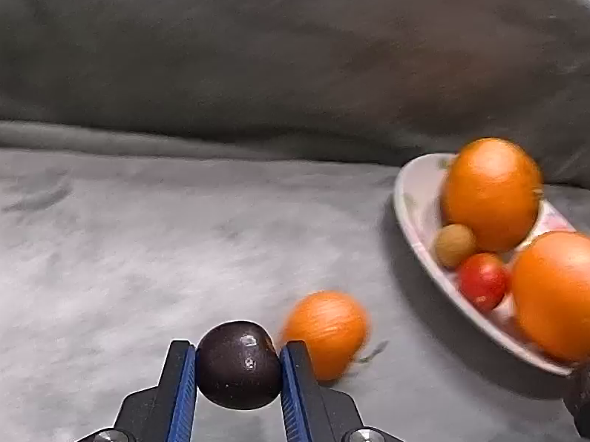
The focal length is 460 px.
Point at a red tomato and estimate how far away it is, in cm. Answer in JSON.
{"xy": [484, 277], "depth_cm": 22.1}
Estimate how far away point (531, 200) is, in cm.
23.7
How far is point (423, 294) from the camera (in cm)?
23.5
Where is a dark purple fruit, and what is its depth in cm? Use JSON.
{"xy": [237, 371], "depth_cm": 11.4}
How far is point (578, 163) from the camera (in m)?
0.383
